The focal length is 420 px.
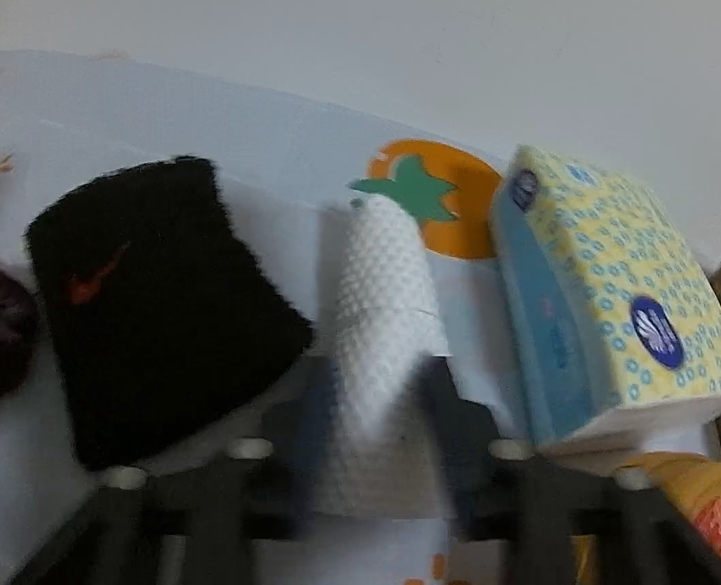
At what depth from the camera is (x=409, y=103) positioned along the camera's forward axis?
232 millimetres

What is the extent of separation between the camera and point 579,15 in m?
0.166

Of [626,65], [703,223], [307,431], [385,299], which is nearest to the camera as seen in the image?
[307,431]

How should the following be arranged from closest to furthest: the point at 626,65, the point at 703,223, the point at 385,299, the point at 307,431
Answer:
the point at 307,431 < the point at 385,299 < the point at 626,65 < the point at 703,223

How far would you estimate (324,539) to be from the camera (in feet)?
0.365

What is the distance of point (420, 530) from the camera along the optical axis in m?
0.117

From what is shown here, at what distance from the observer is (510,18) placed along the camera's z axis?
0.578 ft

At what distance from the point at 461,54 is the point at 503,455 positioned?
209 mm

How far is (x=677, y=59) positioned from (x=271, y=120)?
0.252 meters

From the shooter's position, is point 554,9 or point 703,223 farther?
point 703,223

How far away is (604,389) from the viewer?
103mm

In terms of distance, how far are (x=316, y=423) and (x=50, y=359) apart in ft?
0.333

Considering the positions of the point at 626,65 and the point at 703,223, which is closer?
the point at 626,65

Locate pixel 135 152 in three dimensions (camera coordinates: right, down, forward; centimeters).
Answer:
(-11.6, -6.9, 18.2)

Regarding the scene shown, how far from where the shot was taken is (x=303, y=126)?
220 millimetres

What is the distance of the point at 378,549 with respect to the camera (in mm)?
112

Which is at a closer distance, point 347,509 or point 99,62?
point 347,509

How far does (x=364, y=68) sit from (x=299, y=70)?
0.040 meters

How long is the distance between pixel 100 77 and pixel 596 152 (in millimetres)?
339

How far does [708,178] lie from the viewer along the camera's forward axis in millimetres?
228

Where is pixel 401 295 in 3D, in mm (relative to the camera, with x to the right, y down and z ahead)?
(13, 1, 127)

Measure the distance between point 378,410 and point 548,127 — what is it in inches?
8.46

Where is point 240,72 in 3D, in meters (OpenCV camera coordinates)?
(-0.077, -0.137, 0.228)
